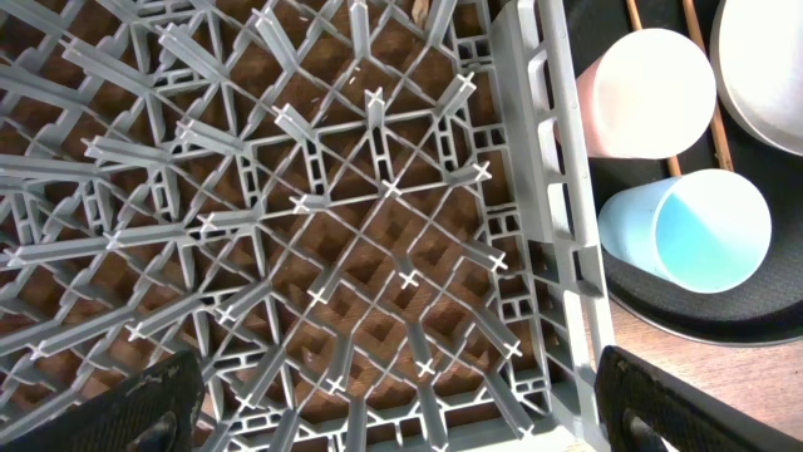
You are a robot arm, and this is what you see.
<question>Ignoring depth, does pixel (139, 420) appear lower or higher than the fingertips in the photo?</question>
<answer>Pixel (139, 420) is lower in the photo.</answer>
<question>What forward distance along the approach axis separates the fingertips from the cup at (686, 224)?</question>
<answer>In the pointing direction, the distance still to close between the jaws and the cup at (686, 224) is 19.6 centimeters.</answer>
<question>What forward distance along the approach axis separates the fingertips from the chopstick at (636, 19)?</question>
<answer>In the pointing direction, the distance still to close between the jaws and the chopstick at (636, 19) is 29.1 centimeters.</answer>
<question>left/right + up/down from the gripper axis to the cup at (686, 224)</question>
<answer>To center the cup at (686, 224) on the tool axis, the gripper moves 20.8 centimeters right and 5.6 centimeters down.</answer>
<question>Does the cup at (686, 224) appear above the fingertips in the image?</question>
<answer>Yes.</answer>
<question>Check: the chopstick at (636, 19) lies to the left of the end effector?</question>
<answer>No.</answer>
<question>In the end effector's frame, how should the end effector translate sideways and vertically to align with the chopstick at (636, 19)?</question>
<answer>In the gripper frame, pointing the fingers straight at the chopstick at (636, 19) calls for a shift of 18.7 centimeters right and 7.9 centimeters up.</answer>
